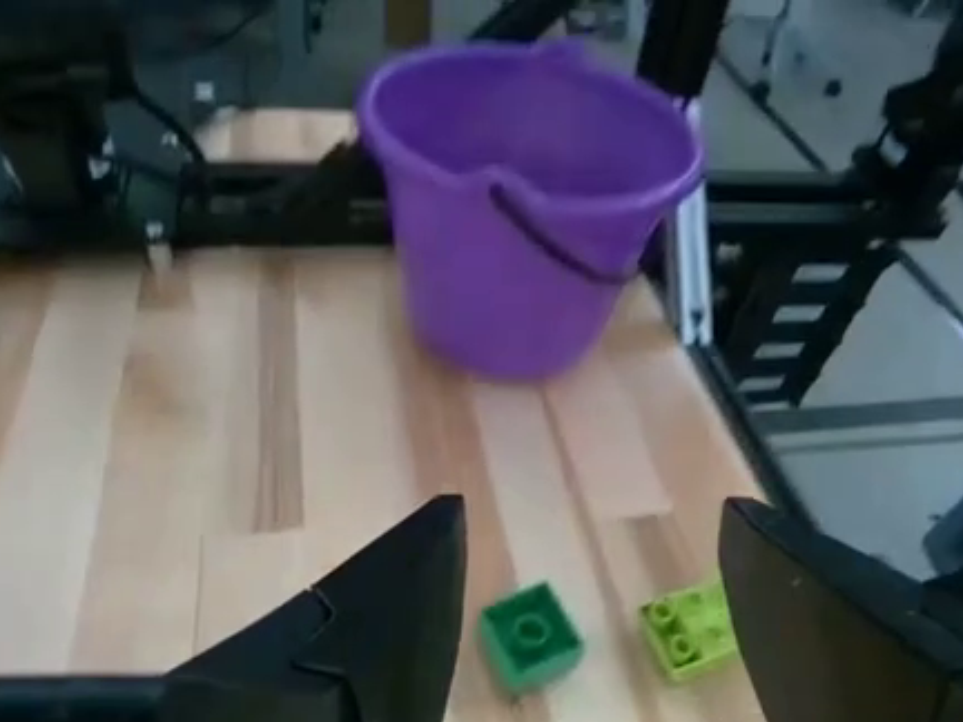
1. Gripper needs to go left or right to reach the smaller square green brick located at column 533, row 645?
Left
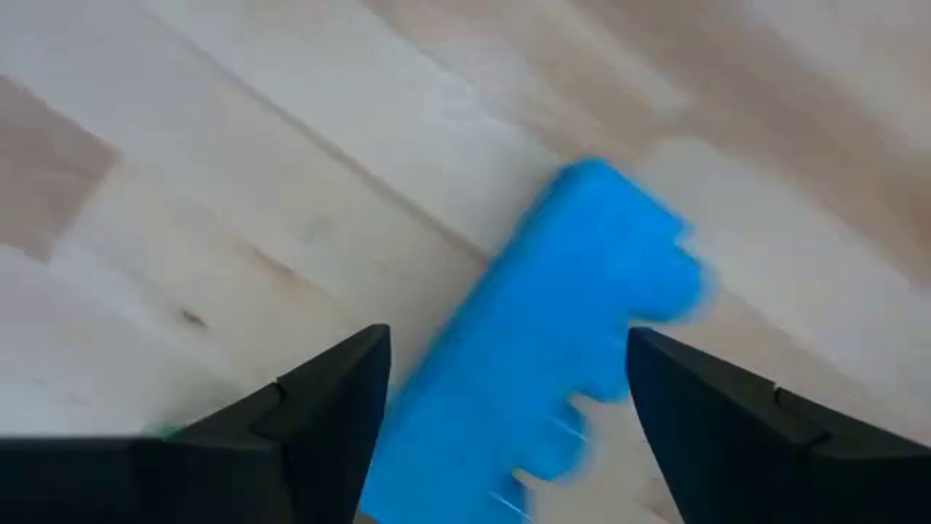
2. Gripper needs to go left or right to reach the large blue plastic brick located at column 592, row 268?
Right
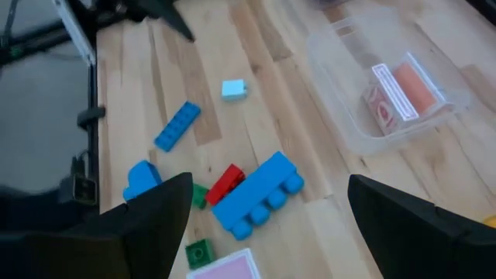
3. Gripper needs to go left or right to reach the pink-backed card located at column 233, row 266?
Left
